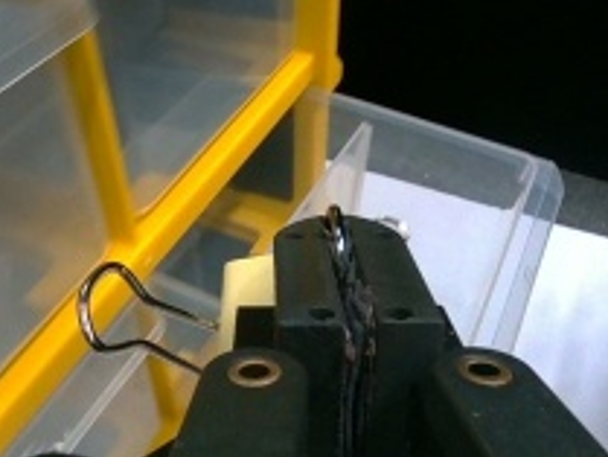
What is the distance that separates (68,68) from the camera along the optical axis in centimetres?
13.7

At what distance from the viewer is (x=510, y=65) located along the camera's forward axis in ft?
3.939

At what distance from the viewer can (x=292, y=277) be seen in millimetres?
93

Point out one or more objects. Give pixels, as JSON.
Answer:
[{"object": "wire clip", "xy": [132, 318]}]

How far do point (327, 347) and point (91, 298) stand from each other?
0.102 meters

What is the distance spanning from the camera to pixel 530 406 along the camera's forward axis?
0.067 m

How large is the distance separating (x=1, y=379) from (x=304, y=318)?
0.098 meters

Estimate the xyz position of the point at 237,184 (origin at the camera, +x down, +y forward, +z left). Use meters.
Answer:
(-0.022, 0.321, 0.034)

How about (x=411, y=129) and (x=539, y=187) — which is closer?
(x=539, y=187)

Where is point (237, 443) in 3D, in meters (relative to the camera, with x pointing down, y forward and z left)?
(0.021, 0.061, 0.007)

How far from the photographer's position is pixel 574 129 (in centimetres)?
123.7

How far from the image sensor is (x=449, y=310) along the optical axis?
0.290 meters

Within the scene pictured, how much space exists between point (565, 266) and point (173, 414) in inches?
13.54

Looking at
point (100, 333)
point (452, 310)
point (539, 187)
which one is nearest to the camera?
point (100, 333)

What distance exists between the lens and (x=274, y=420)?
65 mm

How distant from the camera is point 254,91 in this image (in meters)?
0.234

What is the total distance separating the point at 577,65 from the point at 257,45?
1081 millimetres

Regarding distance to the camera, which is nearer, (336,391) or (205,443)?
(205,443)
